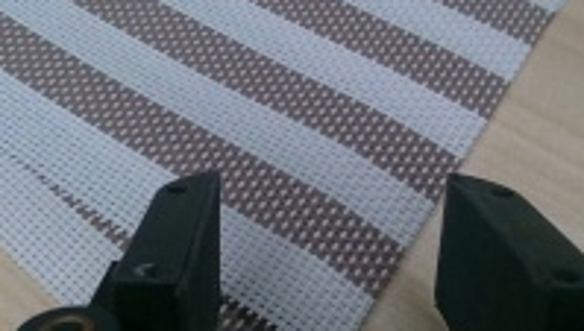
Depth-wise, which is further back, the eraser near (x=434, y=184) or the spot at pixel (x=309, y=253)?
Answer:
not in view
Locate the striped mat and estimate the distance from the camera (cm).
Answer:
(x=236, y=13), 14.7 cm
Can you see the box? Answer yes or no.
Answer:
no
